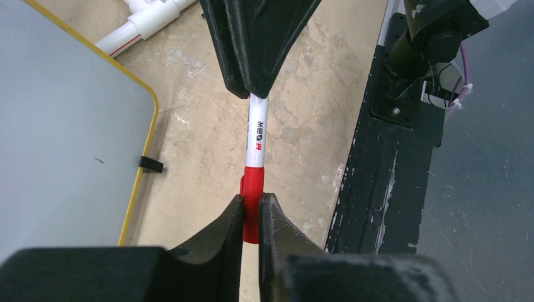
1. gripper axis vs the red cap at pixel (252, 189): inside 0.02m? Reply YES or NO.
YES
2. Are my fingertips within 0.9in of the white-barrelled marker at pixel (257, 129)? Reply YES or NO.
NO
